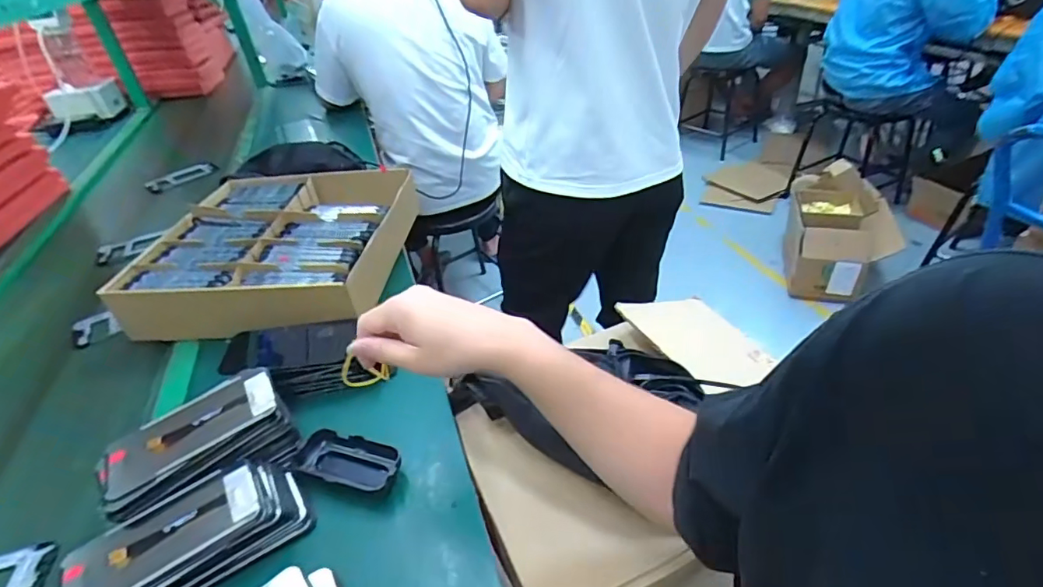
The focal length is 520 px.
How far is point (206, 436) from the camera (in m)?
0.488
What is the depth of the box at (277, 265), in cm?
85.1
